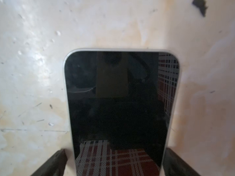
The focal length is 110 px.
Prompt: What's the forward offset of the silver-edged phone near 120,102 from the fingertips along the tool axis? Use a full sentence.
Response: The remaining forward travel before the fingers are even with the silver-edged phone near 120,102 is 0.8 centimeters.

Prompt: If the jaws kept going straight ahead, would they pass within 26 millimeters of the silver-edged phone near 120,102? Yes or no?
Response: No.

